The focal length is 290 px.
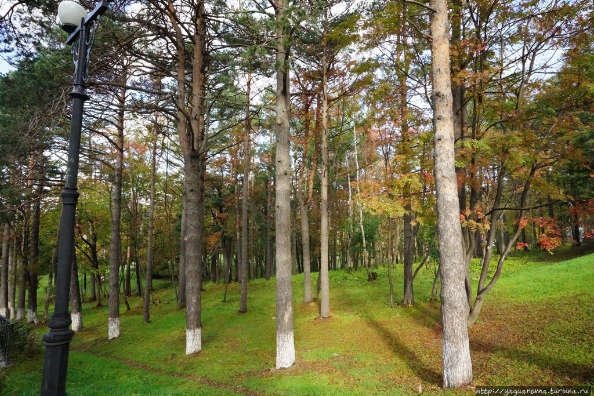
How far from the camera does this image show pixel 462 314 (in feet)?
16.4

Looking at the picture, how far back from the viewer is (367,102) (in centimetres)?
1167

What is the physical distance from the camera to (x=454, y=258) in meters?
5.12

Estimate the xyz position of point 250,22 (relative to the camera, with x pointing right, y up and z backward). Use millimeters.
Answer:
(-1253, 4762, -8000)

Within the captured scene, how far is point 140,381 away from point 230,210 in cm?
1780

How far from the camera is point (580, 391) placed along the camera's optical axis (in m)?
4.12

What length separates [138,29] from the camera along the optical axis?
9172mm

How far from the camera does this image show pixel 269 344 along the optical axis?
29.0ft

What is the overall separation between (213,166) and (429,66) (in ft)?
59.6

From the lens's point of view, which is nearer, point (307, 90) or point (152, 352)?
point (152, 352)

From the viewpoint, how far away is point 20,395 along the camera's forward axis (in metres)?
5.53

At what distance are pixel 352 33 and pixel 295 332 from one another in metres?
9.10

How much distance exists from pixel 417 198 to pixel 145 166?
62.7 feet

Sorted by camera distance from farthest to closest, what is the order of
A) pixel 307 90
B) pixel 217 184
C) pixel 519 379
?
pixel 217 184 > pixel 307 90 > pixel 519 379

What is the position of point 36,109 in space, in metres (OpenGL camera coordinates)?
(-7.13, 2.41, -8.05)

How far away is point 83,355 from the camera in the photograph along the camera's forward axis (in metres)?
10.2

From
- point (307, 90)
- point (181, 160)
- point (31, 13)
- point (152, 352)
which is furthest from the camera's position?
point (181, 160)

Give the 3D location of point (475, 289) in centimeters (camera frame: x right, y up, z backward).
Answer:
(733, -376, -1206)

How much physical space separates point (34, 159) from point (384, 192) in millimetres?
15988

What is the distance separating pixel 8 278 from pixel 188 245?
18.5 m

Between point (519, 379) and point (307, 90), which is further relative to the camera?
point (307, 90)

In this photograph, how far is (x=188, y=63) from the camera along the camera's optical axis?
11898 mm

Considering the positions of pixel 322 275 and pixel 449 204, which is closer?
pixel 449 204
